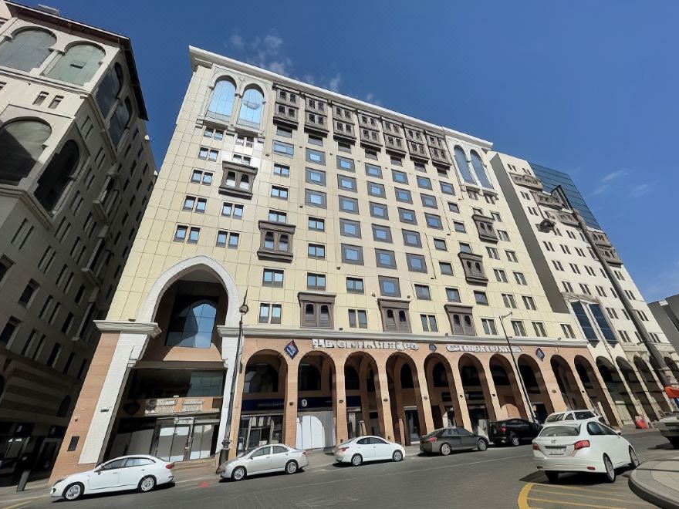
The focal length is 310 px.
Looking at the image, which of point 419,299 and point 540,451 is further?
point 419,299

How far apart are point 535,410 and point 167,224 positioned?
135ft

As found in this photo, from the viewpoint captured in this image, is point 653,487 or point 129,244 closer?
point 653,487

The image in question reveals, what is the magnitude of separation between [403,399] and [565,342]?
20699 millimetres

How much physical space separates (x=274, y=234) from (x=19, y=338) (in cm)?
2181

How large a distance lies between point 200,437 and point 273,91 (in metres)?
41.4

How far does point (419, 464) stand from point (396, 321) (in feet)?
48.2

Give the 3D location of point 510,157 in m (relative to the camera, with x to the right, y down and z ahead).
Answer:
(33.03, -18.68, 58.88)

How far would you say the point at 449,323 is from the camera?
31990 millimetres

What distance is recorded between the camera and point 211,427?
2644cm

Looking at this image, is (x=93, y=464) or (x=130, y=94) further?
(x=130, y=94)

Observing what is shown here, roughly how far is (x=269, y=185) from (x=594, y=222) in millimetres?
61196

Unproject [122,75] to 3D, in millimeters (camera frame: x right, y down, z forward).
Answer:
(-26982, -22301, 40150)

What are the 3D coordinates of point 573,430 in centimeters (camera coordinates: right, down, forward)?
(735, 552, 949)

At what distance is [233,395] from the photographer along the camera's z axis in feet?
73.3

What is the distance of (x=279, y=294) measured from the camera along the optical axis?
28.0m

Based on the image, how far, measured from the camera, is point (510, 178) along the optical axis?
179ft

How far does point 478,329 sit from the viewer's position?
32696 millimetres

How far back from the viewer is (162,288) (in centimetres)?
2528

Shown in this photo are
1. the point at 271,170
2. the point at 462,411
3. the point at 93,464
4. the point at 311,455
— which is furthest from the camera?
the point at 271,170

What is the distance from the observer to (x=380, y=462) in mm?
18294

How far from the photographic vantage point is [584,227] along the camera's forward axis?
54.4 meters

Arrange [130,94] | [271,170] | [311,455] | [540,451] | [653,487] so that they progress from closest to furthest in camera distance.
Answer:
[653,487] < [540,451] < [311,455] < [271,170] < [130,94]
